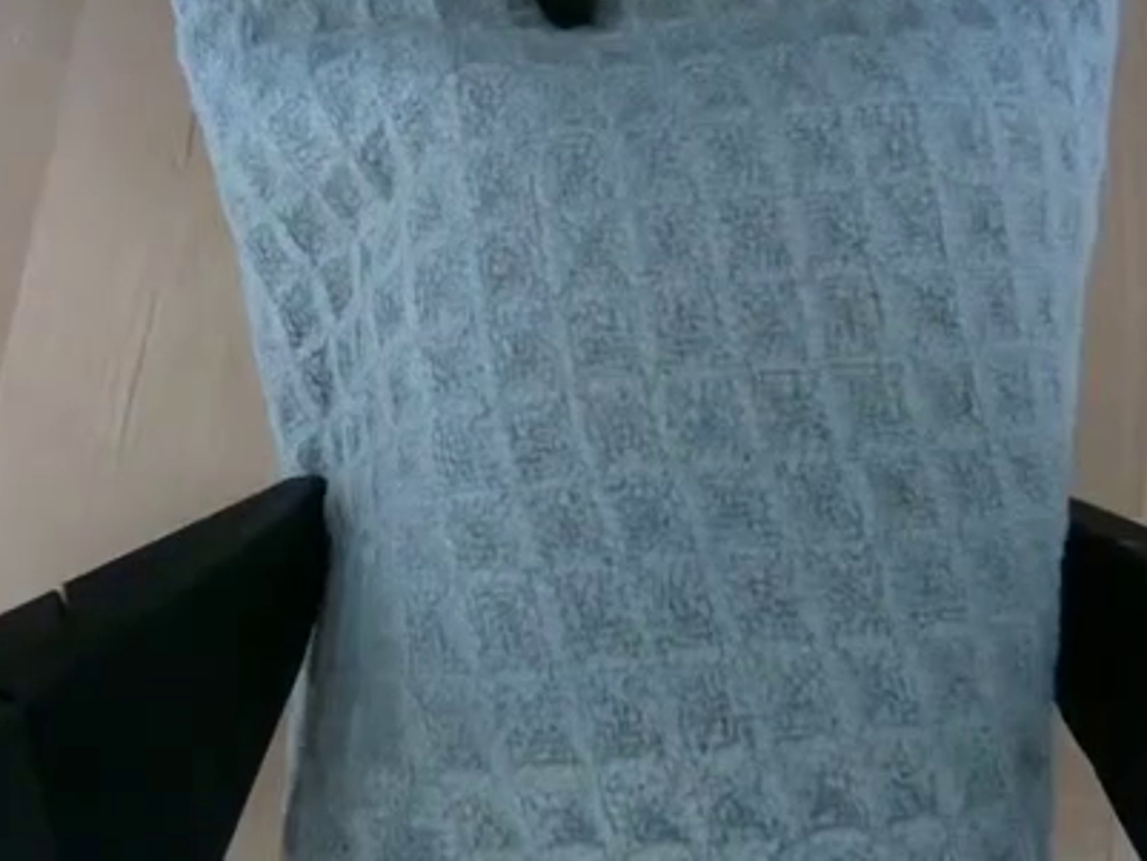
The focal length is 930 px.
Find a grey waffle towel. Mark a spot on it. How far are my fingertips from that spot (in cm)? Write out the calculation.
Where the fingertips would meet: pixel (651, 517), depth ≈ 11.0 cm
Grey waffle towel: pixel (662, 256), depth ≈ 9.1 cm
Ahead = object depth − fingertip depth = 9.1 − 11.0 = -1.9 cm
Right of the fingertips ≈ -0.1 cm
Down from the fingertips ≈ -2.9 cm
Straight-line distance = √(ahead² + right² + down²) = √((-1.9)² + (-0.1)² + (-2.9)²) = 3.5 cm
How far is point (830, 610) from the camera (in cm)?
8.9
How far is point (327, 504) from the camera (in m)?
0.104
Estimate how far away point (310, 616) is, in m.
0.102
